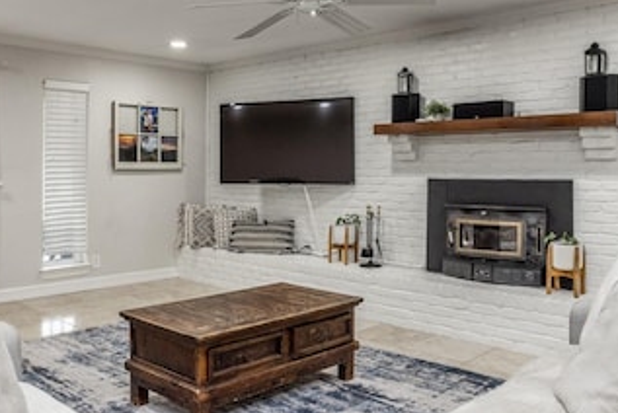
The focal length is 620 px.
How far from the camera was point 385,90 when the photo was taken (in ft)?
18.0

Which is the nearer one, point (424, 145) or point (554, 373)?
point (554, 373)

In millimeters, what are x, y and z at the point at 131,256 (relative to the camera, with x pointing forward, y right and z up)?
(6327, -1850, -511)

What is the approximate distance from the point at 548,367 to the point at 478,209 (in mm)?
2411

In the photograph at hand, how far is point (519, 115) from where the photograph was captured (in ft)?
15.5

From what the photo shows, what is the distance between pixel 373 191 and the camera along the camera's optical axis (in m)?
5.61

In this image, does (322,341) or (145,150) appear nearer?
(322,341)

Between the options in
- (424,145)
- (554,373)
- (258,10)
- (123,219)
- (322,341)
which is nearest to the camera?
(554,373)

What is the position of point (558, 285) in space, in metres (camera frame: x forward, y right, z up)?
(4.48, 1.71, -0.54)

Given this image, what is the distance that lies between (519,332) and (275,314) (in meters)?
2.09

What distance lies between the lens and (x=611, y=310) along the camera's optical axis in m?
2.10

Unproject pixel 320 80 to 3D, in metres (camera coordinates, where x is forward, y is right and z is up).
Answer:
(5.94, 0.10, 1.21)

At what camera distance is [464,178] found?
5.04 m

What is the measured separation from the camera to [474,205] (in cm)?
491

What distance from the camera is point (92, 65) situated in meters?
5.86

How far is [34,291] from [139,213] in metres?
1.32

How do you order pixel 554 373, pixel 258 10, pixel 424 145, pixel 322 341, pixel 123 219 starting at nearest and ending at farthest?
pixel 554 373 → pixel 322 341 → pixel 258 10 → pixel 424 145 → pixel 123 219

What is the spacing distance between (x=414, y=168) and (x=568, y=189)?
1.25 meters

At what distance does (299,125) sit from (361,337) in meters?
2.27

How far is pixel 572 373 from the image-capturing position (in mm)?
2115

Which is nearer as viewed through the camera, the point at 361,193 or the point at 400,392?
the point at 400,392

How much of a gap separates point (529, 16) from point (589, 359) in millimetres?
3269

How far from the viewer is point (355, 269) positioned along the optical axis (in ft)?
17.3
